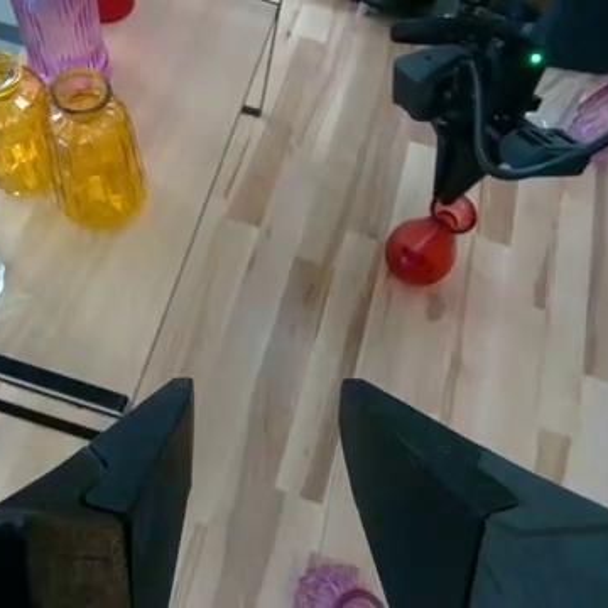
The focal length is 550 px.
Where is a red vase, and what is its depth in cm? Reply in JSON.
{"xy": [421, 238], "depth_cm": 52.0}
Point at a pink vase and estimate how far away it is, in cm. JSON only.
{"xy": [70, 51], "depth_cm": 41.3}
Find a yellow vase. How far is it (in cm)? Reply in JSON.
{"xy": [2, 103], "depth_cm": 33.9}
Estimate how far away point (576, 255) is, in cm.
59.8
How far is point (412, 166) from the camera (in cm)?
63.1
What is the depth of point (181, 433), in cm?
8.6
